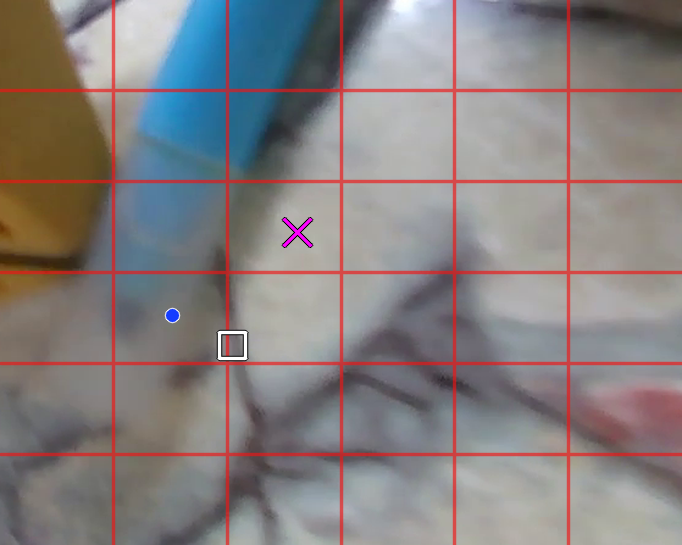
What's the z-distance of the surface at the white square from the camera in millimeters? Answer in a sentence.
In camera coordinates, the surface at the white square has a depth of 101mm.
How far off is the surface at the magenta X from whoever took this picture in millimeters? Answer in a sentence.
Looking through the camera, the surface at the magenta X is about 98mm away.
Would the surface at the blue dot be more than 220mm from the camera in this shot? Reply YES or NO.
NO.
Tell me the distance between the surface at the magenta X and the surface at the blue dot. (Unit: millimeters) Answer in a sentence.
In the real scene, the surface at the magenta X and the surface at the blue dot are separated by 22mm, point to point.
